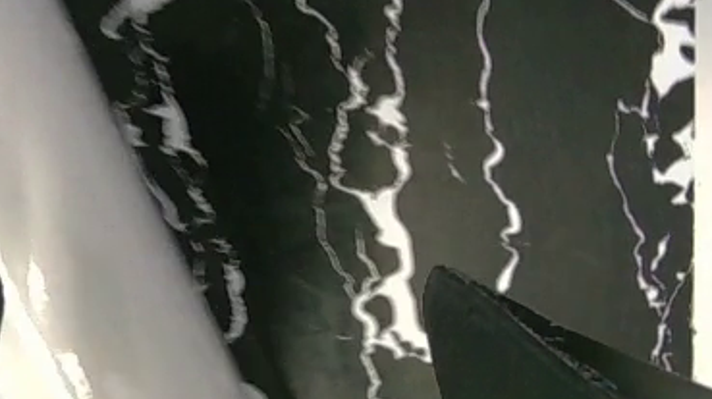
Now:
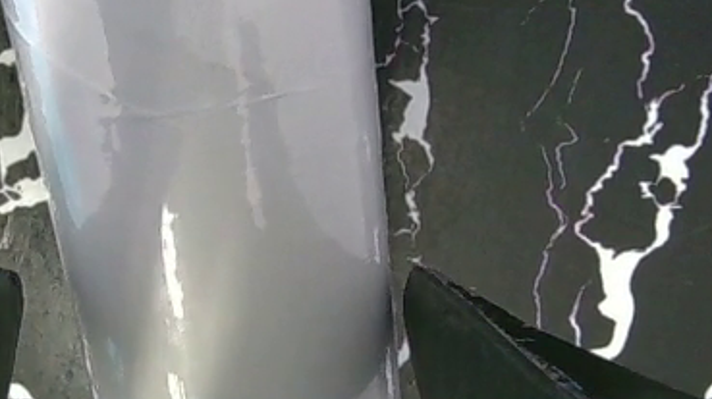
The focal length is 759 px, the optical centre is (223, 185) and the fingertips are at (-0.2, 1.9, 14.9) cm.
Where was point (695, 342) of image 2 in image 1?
[469, 247]
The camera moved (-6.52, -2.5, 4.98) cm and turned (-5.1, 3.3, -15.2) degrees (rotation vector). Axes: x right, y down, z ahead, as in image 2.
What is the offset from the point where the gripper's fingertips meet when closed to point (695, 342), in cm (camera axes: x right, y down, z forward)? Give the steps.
Same point in image 1: (469, 247)
Lens distortion: small
With the camera's turn undone = (469, 247) rotated by (5.1, -3.3, 15.2) degrees = (405, 235)
Parallax in x = 405 − 695 = -290 px
Pixels from centre = 405 − 223 = 182 px
Depth = (focal length × move right − pixels from centre × move ahead) / parallax = (759 × (-6.52) − 182 × 4.98) / (-290) = (-4948.68 − 906.36) / (-290) = -5855.04 / (-290) = 20.2 cm
Right of the camera = (x − centre x) × depth / focal length = (695 − 223) × 20.2 / 759 = 12.6 cm
Down from the camera = (y − centre y) × depth / focal length = (342 − 185) × 20.2 / 759 = 4.2 cm
Offset = (right, down, depth) − fingertips = (12.6, 4.2, 20.2) − (-0.2, 1.9, 14.9) = (12.8, 2.3, 5.3) cm
Between the fingers? no
